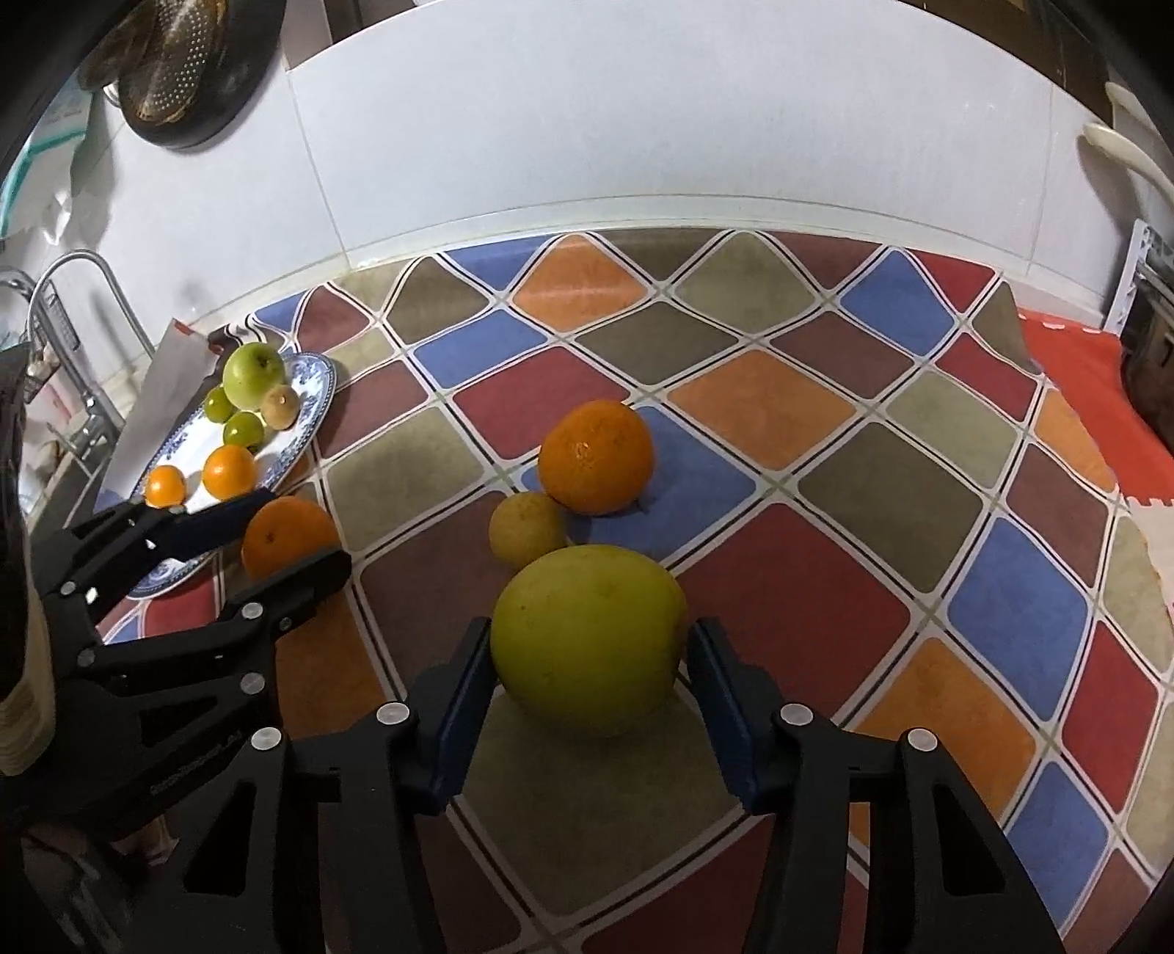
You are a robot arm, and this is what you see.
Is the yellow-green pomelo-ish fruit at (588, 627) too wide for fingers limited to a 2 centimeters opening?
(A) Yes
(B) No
A
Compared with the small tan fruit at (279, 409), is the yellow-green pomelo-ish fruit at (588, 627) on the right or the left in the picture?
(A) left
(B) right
B
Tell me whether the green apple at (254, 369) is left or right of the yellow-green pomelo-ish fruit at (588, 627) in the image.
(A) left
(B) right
A
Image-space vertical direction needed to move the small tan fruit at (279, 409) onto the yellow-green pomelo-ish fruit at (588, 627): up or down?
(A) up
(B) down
B
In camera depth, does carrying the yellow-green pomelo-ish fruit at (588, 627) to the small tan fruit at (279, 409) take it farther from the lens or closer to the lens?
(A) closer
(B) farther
B
